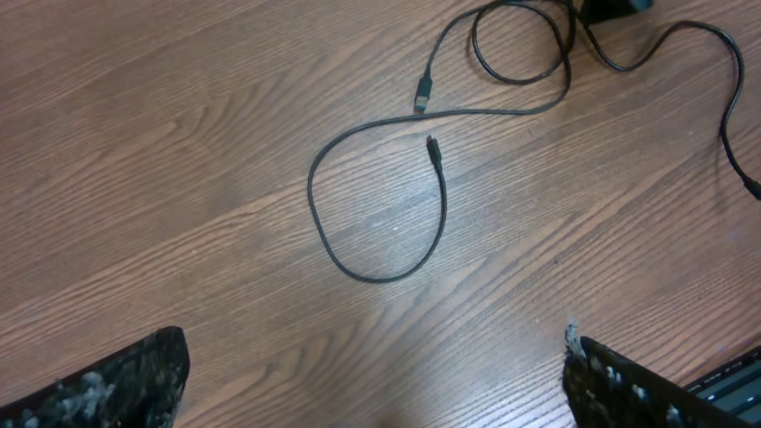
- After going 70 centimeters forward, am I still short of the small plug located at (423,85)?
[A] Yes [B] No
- B
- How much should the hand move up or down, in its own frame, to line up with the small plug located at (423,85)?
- Up 1.2 centimeters
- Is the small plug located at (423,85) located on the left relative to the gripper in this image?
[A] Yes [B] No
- B
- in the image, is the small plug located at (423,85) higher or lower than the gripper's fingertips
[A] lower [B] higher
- B
